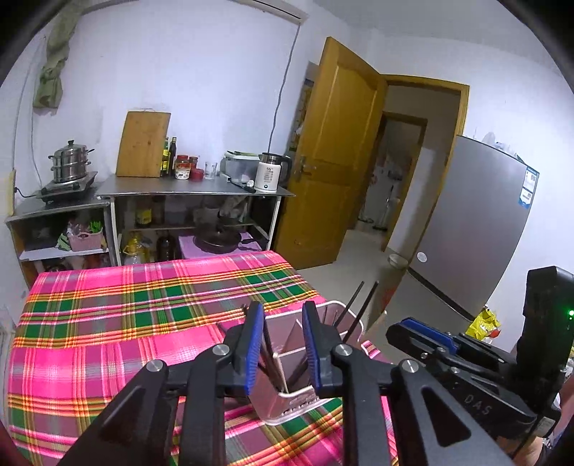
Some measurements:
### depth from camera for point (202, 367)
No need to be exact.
Somewhere near 7cm.

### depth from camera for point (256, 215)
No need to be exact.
Somewhere near 171cm.

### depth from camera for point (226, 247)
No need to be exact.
Somewhere near 135cm.

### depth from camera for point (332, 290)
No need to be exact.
Somewhere near 185cm.

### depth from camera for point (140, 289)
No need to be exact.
Somewhere near 42cm.

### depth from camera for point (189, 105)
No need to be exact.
Somewhere near 115cm.

